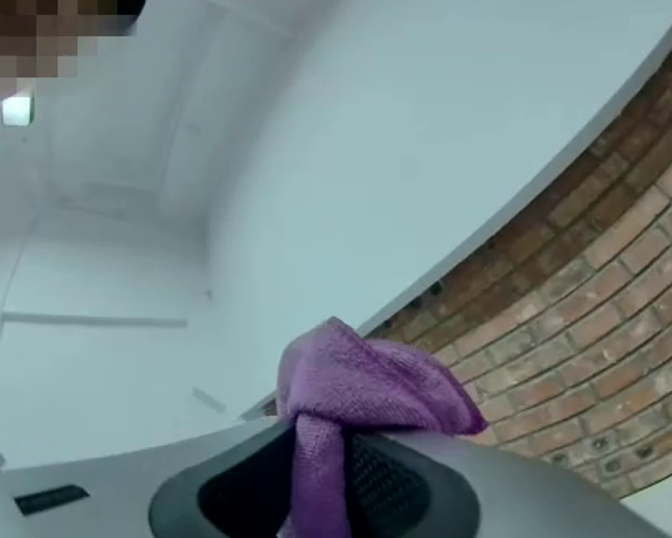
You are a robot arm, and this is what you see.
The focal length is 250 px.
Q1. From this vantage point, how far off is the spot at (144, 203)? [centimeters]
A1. 173.5 centimetres.

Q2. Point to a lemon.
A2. I can't see the lemon here.

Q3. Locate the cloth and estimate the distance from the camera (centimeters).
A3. (337, 410), 8.4 centimetres

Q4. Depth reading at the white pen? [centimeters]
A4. I don't see a white pen.

